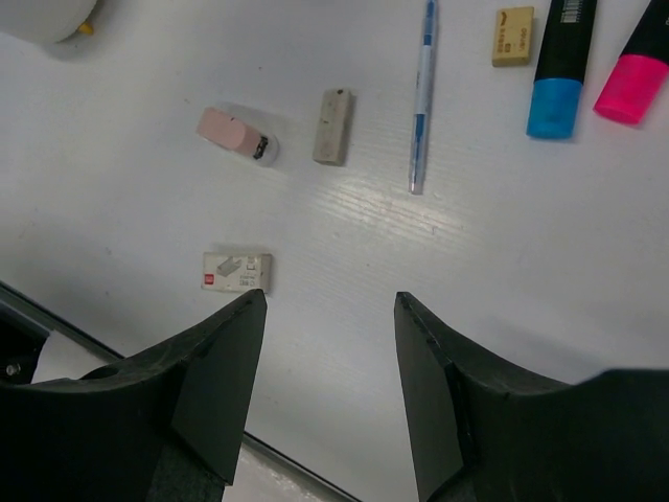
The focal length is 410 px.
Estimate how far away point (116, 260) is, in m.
0.38
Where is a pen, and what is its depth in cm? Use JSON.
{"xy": [425, 67], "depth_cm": 28.2}
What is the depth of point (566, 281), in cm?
24.7
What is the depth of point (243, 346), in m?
0.12
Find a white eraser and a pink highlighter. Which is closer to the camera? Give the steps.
White eraser: pixel (237, 272), depth ≈ 31.6 cm
Pink highlighter: pixel (640, 73), depth ≈ 22.7 cm
Comparison: 22.7 < 31.6
Closer to the camera: pink highlighter
